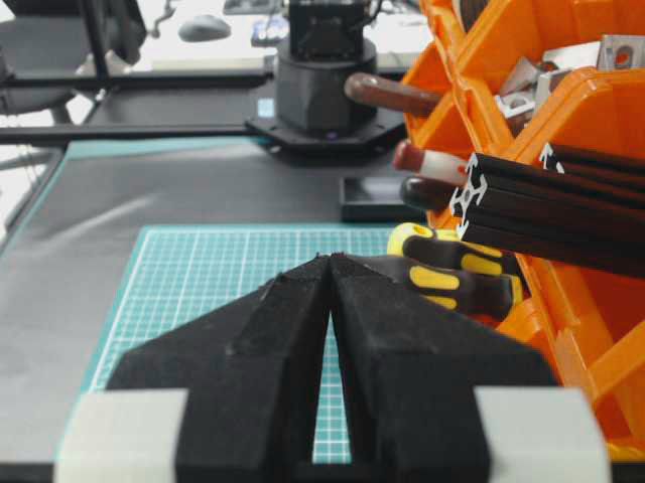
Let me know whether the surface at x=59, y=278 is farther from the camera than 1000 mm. Nope
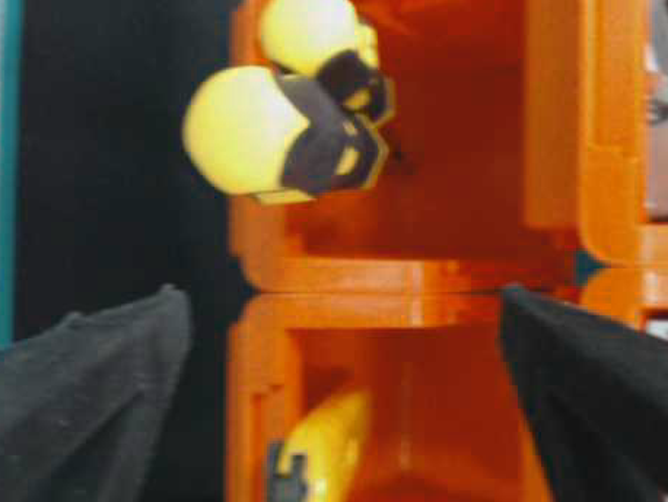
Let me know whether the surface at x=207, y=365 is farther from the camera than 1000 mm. Nope
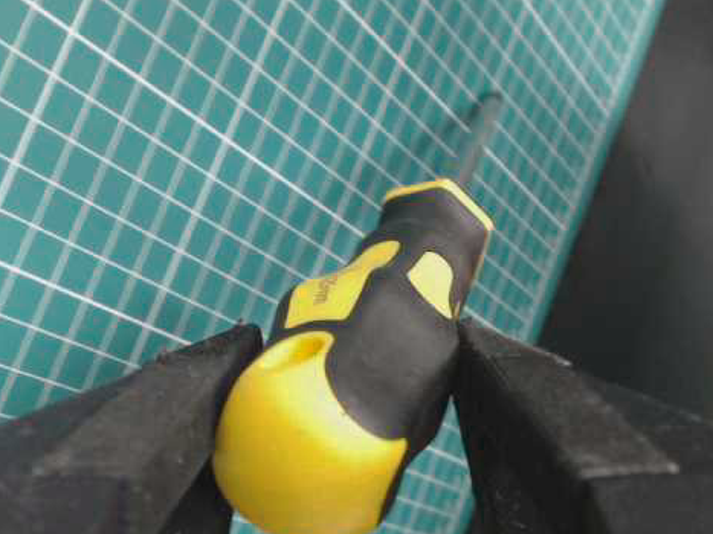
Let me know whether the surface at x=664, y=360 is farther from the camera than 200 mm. Yep
